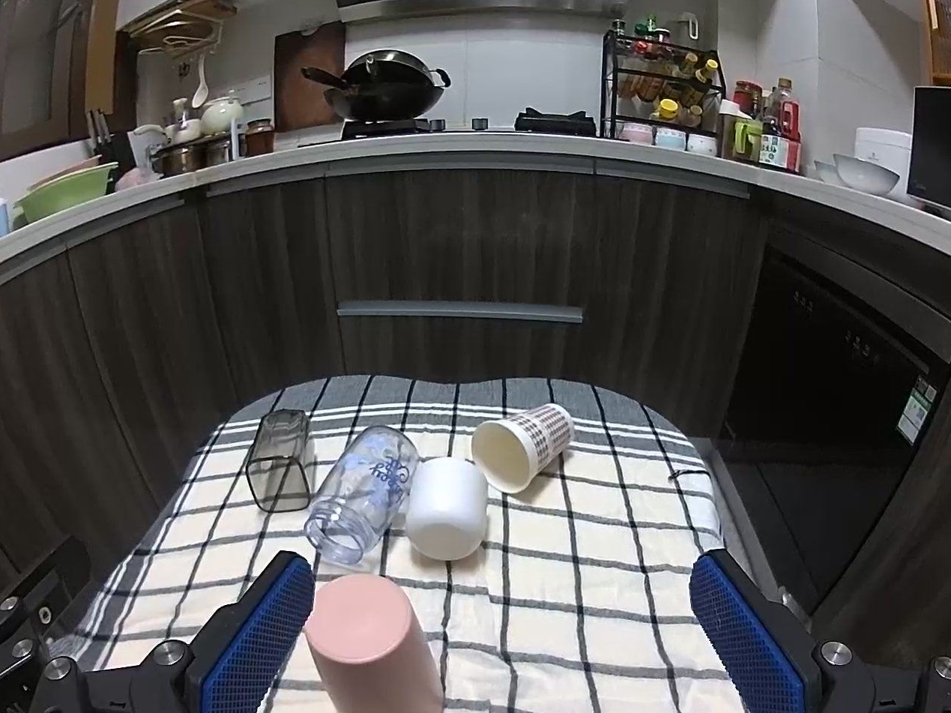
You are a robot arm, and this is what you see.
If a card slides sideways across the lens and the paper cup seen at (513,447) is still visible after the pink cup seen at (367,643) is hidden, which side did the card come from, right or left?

left

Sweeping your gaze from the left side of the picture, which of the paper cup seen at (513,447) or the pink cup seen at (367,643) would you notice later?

the paper cup

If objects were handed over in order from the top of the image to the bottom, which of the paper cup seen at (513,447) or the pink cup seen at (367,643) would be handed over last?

the pink cup

